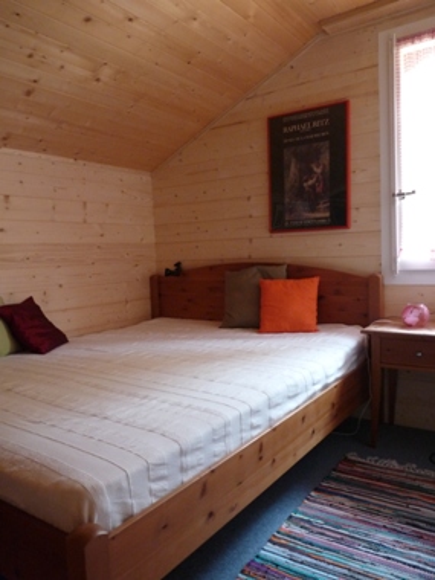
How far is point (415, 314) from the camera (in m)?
2.37
